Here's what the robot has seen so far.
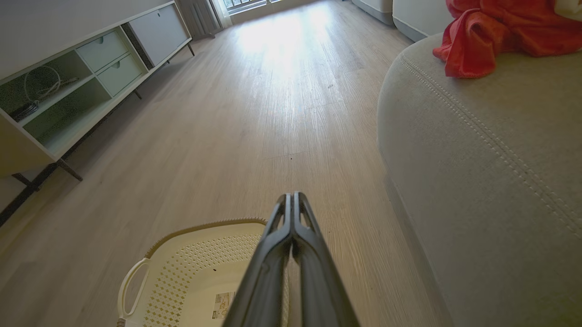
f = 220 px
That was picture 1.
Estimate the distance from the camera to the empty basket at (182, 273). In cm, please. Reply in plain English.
I'd estimate 50.0cm.
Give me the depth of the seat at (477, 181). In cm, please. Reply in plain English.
22.9cm from the camera.
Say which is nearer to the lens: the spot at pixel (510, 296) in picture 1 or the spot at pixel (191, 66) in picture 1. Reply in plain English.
It looks like the spot at pixel (510, 296) in picture 1 is nearer.
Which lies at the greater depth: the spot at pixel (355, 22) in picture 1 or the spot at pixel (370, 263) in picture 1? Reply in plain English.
That's the spot at pixel (355, 22) in picture 1.
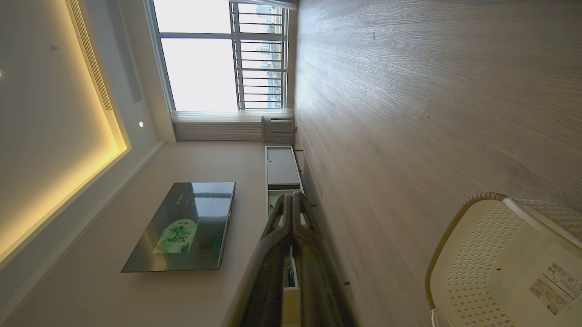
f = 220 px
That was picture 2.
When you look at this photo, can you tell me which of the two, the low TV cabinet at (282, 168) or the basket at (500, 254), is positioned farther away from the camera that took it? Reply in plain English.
Looks like the low TV cabinet.
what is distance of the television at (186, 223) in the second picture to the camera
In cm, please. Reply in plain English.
Estimated at 215.1cm.
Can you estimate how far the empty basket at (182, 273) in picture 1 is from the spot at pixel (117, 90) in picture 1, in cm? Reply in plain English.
About 139.8cm.
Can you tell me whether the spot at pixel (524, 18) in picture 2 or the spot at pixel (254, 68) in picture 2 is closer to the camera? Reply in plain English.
The spot at pixel (524, 18) in picture 2 is the nearer one.
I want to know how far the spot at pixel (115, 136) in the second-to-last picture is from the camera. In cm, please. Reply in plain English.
The depth is 140.3cm.
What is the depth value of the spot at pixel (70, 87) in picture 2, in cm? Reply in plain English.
The camera is 250.7cm from the spot at pixel (70, 87) in picture 2.
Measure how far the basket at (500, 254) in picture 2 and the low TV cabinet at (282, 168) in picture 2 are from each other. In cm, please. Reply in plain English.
Straight line: 205.1cm.
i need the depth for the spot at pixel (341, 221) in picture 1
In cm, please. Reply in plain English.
The spot at pixel (341, 221) in picture 1 sits about 58.0cm away.
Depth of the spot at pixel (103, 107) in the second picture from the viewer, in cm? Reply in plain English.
295.4cm or so.
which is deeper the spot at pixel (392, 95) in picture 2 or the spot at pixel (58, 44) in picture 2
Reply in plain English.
That would be the spot at pixel (58, 44) in picture 2.
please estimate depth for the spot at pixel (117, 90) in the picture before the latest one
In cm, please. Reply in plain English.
I'd estimate 137.5cm.
